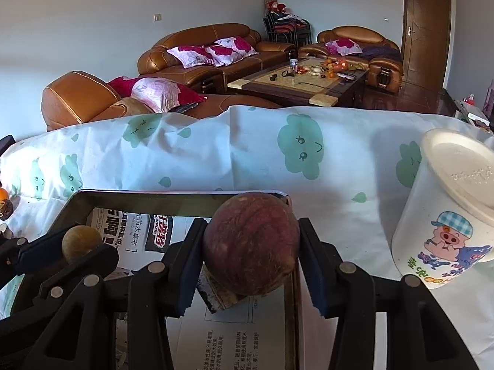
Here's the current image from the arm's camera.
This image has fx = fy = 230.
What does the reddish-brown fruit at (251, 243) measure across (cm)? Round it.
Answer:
The reddish-brown fruit at (251, 243): about 4 centimeters.
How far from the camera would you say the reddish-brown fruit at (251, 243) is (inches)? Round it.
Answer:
It's 3 inches away.
